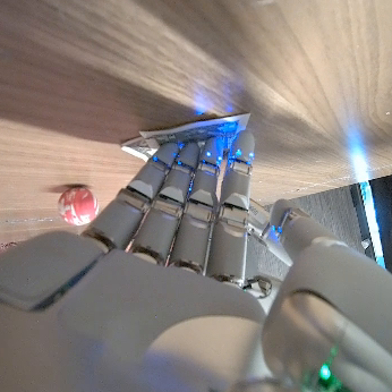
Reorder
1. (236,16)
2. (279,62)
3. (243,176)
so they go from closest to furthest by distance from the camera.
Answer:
1. (236,16)
2. (279,62)
3. (243,176)

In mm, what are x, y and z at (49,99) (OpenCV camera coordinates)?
(-56, -34, 104)

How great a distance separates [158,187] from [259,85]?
0.063 m

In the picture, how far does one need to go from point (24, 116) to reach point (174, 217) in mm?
73

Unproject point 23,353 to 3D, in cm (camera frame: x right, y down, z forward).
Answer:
(-3.2, 2.7, 4.9)

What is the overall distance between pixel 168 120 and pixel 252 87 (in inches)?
1.75

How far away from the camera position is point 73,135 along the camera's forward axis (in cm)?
13.4

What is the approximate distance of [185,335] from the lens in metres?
0.056

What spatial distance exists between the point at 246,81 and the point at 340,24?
0.127 ft

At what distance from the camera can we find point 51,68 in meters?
0.089

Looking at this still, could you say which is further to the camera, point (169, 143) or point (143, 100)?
point (169, 143)

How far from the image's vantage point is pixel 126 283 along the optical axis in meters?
0.065

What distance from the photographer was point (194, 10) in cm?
7.4

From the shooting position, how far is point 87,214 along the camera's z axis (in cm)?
20.9

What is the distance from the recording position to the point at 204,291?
0.222 feet

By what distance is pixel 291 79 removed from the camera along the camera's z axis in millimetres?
115

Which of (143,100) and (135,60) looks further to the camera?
(143,100)
